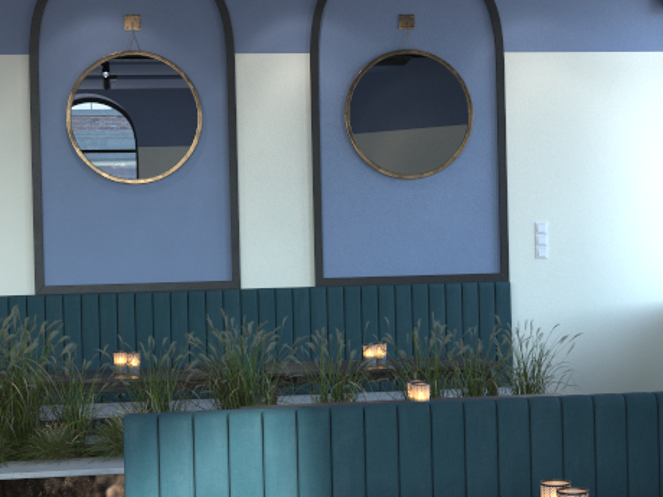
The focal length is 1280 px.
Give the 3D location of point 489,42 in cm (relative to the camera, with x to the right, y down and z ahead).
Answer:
(105, -138, 847)

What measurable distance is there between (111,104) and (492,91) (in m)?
2.49

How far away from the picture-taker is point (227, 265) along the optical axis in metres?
8.36

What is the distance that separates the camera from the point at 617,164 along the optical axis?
28.1ft

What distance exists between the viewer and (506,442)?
13.7 ft

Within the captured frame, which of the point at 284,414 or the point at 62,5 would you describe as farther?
the point at 62,5

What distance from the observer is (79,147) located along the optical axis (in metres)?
8.26

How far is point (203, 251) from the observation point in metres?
8.34

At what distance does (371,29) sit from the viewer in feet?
27.6

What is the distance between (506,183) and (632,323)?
4.22ft

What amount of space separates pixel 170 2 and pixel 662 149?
3419 mm

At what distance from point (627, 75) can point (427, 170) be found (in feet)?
5.00

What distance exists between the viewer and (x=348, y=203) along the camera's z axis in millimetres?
8416

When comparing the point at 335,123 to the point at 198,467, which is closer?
the point at 198,467

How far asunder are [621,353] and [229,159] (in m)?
2.94

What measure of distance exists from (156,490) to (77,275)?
4.36 meters

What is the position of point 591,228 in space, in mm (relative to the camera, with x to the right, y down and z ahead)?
(1757, -137, 8547)

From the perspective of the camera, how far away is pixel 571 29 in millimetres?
8520

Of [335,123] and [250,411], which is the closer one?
[250,411]

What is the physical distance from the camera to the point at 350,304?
8350mm

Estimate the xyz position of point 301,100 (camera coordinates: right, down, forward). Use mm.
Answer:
(-191, -972, 8380)
